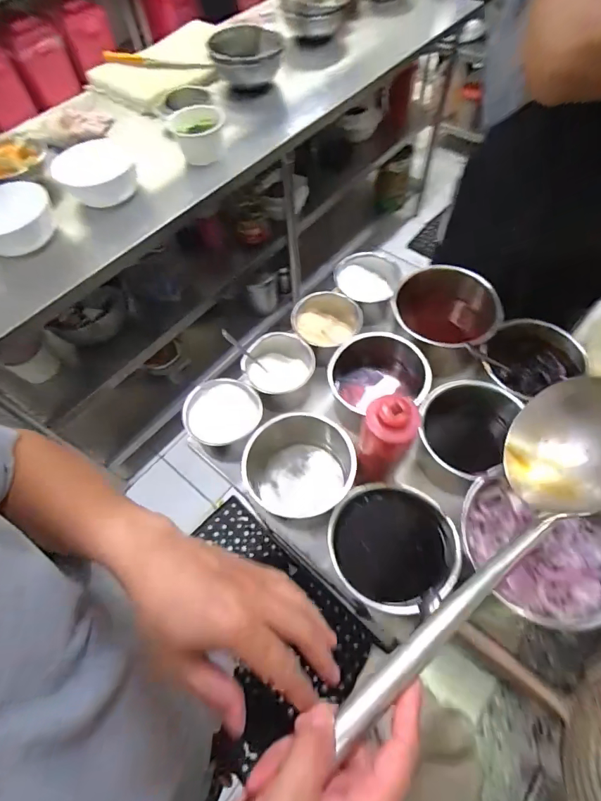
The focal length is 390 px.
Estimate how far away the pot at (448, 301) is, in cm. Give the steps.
Endpoints: (392, 308), (502, 308)
Actual size ≈ 19.0 cm
Size in pixels = 502 − 392 = 110 px
Distance from the camera = focal length × actual size ÷ size in pixels = 390 × 19.0 ÷ 110 = 67.4 cm
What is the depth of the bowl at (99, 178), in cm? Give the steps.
Endpoints: (49, 172), (136, 173)
Actual size ≈ 19.7 cm
Size in pixels = √((136 − 49)² + (173 − 172)²) = 87 px
Distance from the camera = focal length × actual size ÷ size in pixels = 390 × 19.7 ÷ 87 = 88.3 cm
